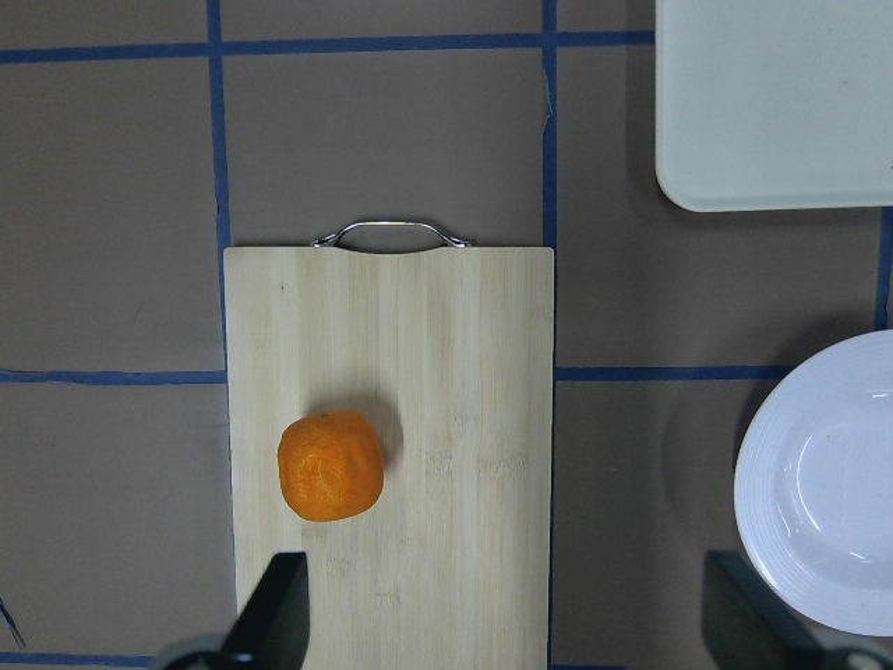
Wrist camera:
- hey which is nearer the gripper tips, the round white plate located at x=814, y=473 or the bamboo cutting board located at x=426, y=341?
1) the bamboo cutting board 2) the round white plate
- 1) the bamboo cutting board
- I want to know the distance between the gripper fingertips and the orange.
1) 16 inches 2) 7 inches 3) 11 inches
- 3) 11 inches
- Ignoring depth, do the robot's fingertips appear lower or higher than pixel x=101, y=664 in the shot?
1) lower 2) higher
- 2) higher
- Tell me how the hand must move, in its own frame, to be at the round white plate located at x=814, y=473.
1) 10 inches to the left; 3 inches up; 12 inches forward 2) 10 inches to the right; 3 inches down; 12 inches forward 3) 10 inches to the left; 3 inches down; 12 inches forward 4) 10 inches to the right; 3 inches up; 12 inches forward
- 2) 10 inches to the right; 3 inches down; 12 inches forward
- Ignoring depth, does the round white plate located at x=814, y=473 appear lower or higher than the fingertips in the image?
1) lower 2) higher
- 2) higher
